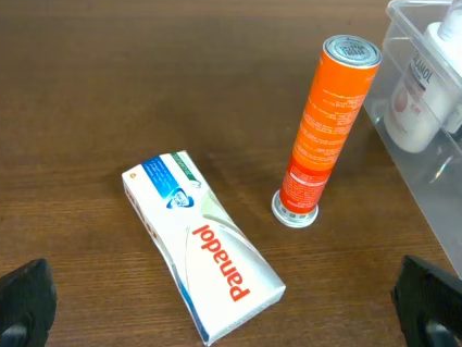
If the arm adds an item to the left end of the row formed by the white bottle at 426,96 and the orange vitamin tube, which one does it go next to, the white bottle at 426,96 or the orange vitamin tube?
The orange vitamin tube.
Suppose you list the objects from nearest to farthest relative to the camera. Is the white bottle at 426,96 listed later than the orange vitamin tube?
Yes.
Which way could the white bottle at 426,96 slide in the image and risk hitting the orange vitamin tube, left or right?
Left.
